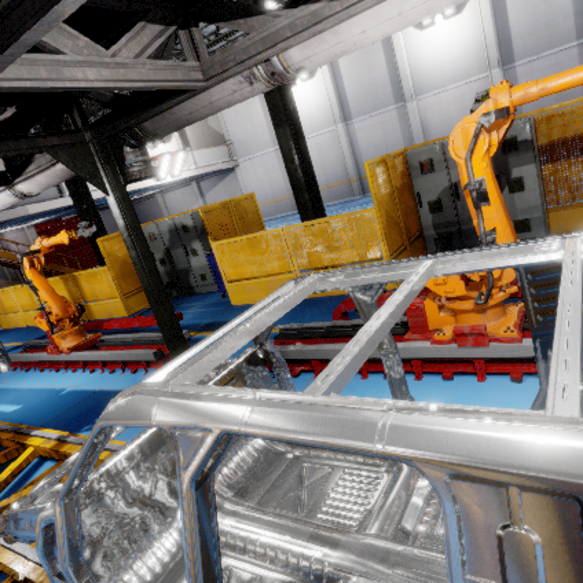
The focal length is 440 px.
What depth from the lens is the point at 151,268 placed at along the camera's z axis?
5504mm

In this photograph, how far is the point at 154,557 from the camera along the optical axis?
2.78 metres

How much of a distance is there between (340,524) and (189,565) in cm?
154

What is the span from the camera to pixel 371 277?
230cm

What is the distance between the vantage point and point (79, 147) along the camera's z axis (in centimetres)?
499

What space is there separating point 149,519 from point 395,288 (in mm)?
5895

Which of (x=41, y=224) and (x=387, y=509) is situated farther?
(x=41, y=224)

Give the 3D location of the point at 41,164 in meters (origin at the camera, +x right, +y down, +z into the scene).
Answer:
(-3.28, -1.67, 5.96)

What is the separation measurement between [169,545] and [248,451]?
0.88m

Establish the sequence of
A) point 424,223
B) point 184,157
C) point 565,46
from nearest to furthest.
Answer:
point 424,223 → point 565,46 → point 184,157

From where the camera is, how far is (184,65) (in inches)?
153

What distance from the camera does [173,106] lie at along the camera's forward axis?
458cm

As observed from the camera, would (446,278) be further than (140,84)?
Yes

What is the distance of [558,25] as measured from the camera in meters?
17.6

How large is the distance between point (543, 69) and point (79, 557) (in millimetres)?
22797

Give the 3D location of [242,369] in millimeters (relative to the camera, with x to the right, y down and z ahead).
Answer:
(-379, 620, 3517)

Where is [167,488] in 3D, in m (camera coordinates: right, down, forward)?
(-0.81, 1.30, 2.93)

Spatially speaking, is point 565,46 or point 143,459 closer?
point 143,459

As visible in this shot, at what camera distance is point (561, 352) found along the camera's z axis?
41.6 inches

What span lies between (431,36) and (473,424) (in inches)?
928

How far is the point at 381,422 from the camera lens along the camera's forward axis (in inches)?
40.2

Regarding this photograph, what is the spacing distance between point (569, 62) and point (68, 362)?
70.0ft

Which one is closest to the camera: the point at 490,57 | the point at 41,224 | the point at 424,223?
the point at 424,223
